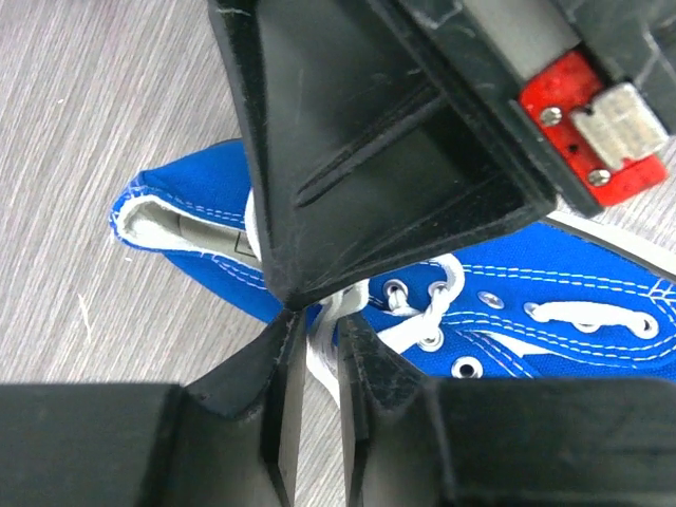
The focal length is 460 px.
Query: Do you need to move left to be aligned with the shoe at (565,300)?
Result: Nope
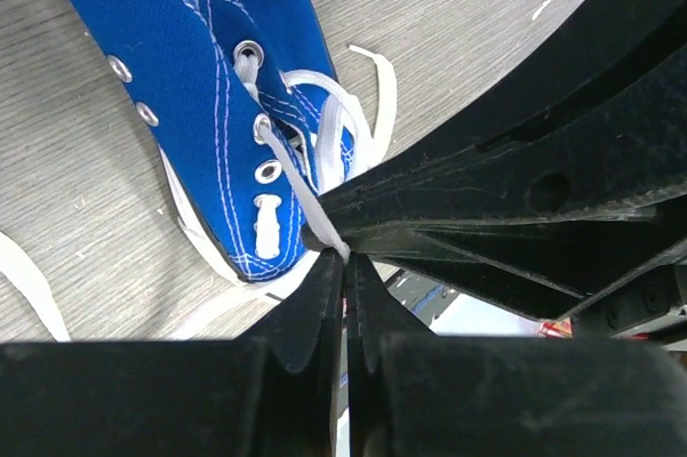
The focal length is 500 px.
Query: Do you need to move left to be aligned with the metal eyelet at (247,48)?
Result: Yep
